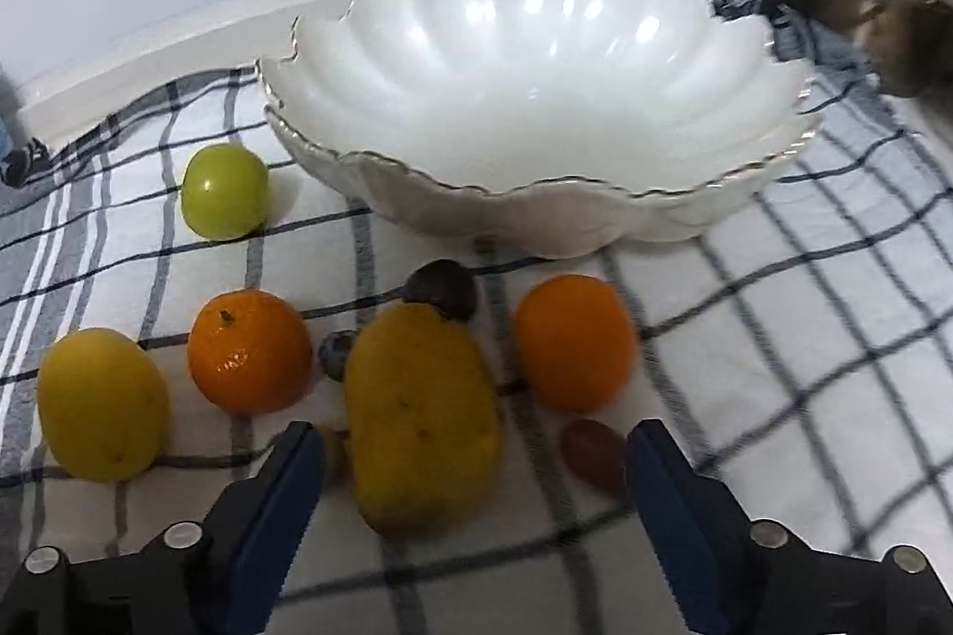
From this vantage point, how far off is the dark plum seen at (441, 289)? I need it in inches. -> 7.8
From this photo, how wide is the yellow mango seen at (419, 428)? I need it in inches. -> 1.8
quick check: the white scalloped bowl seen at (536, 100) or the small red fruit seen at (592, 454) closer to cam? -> small red fruit
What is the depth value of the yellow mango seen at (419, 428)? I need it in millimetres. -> 147
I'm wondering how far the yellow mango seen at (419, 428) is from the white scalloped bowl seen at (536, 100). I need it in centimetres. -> 23.9
